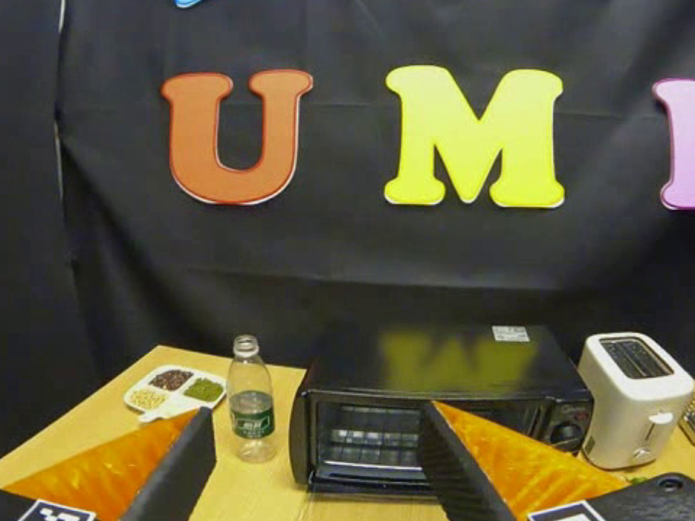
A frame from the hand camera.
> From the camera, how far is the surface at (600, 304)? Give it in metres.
about 0.796 m
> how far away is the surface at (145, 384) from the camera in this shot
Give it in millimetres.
about 688 mm
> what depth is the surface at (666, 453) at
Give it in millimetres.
about 486 mm
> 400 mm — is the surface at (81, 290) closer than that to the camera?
no
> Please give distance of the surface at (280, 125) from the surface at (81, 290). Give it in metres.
about 0.604 m
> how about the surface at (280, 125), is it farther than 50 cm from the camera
yes
